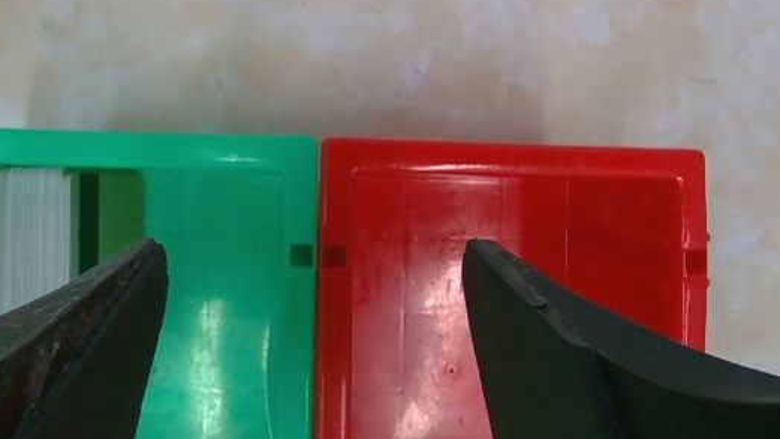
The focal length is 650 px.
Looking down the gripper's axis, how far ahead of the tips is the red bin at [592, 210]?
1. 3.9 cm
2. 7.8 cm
1

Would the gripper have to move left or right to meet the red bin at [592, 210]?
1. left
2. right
2

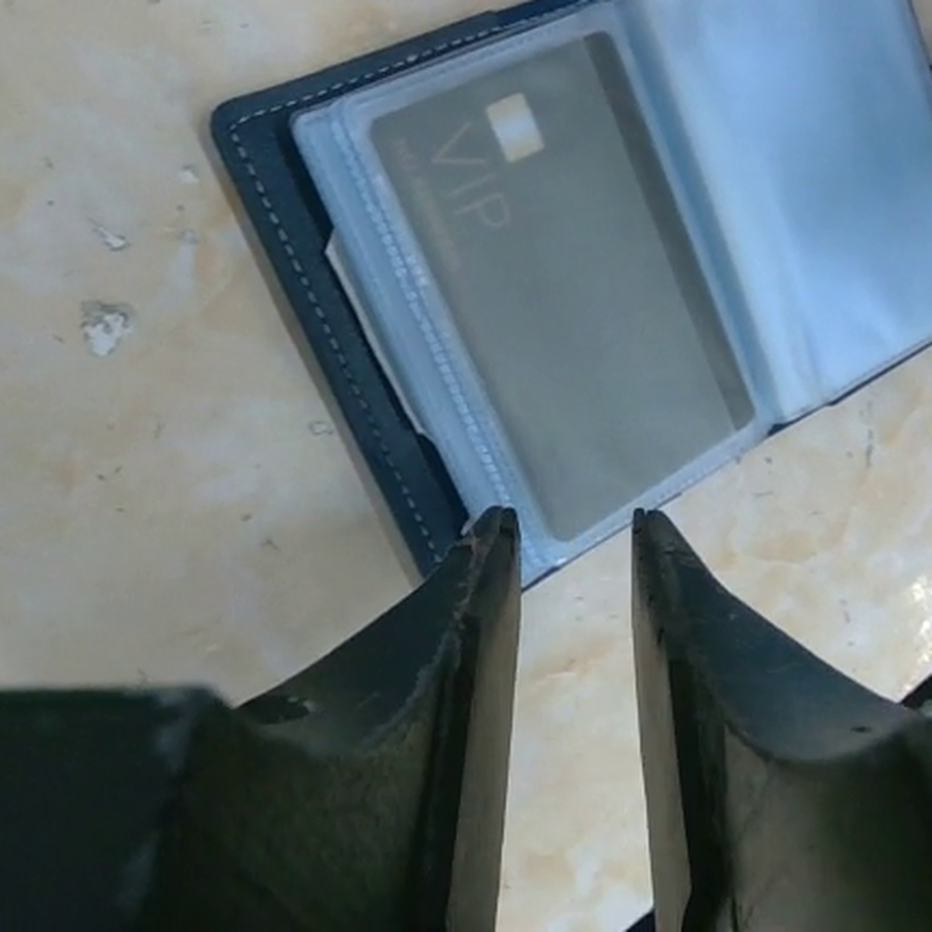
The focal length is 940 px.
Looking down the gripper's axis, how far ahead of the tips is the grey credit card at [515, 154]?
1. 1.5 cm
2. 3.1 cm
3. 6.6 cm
3

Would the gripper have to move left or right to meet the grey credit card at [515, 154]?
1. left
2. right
1

